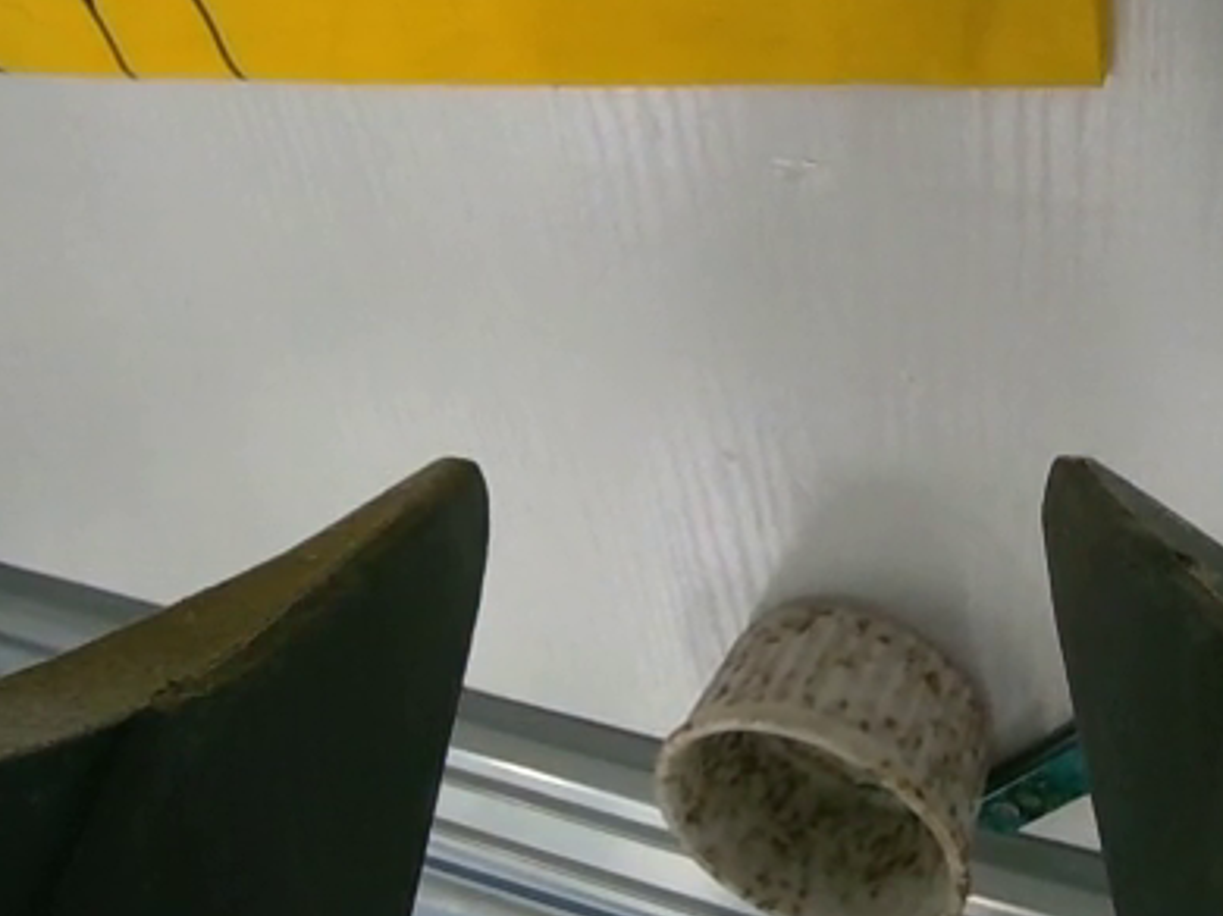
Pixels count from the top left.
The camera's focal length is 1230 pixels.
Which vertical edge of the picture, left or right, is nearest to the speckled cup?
right
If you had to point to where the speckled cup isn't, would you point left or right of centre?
left
